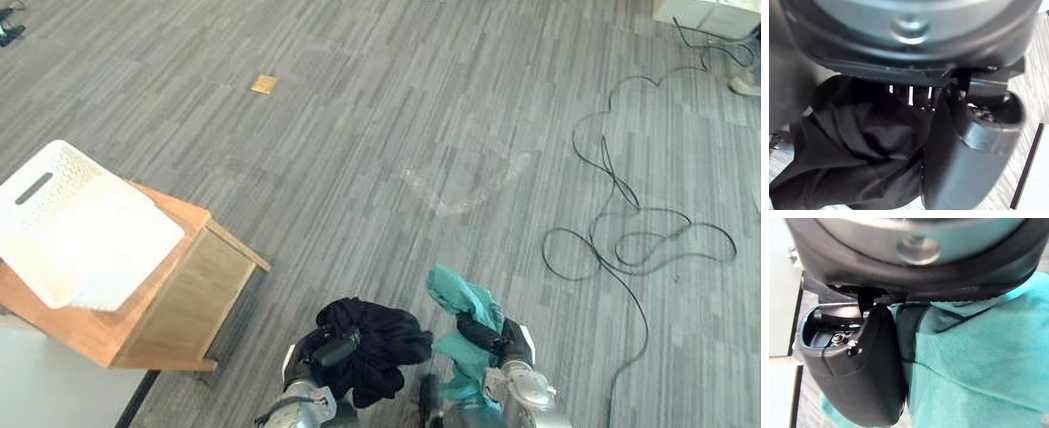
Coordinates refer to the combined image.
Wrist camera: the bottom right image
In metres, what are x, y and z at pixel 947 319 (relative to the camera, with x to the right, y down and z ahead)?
(0.020, -0.003, 0.073)

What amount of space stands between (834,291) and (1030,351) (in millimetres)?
97

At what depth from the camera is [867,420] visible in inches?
2.85

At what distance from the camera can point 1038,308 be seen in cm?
6.4

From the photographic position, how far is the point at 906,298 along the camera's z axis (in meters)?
0.067

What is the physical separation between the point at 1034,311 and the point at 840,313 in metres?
0.096

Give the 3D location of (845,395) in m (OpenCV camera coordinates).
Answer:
(-0.031, 0.032, 0.060)

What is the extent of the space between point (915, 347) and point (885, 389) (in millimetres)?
28

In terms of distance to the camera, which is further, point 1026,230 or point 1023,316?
point 1023,316

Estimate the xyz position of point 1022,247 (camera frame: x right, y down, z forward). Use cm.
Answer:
(3.7, -2.6, 4.3)

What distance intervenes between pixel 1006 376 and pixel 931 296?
51 millimetres

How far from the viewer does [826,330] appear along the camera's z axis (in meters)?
0.067

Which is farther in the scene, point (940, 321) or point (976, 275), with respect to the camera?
point (940, 321)

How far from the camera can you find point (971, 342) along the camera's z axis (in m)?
0.067

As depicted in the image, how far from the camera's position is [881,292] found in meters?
0.067

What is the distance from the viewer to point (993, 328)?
65 mm

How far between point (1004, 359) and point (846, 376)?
7.1 cm

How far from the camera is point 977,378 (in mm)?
64

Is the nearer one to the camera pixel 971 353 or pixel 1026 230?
pixel 1026 230

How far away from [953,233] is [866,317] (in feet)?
0.159

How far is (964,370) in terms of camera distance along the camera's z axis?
0.218ft
